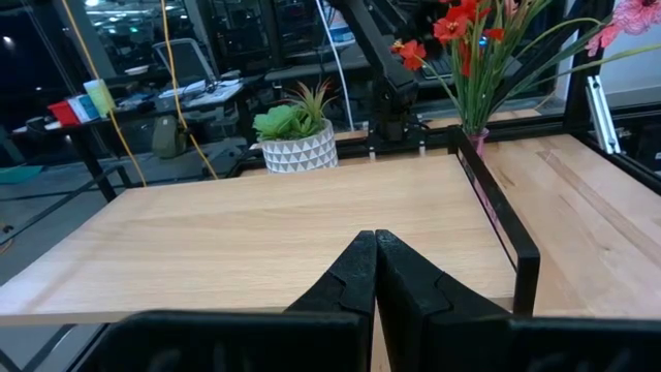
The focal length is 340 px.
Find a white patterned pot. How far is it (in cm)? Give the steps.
Position in the image: (306, 154)
Opposite edges: (264, 152), (333, 142)
Apparent size = sqrt((333 - 264)^2 + (152 - 142)^2) = 70 px
Real size: about 12.3 cm
Depth = focal length * real size / apparent size = 340 * 12.3 / 70 = 59.7 cm
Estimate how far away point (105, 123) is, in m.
1.98
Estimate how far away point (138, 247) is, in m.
0.30
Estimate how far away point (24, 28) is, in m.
3.11
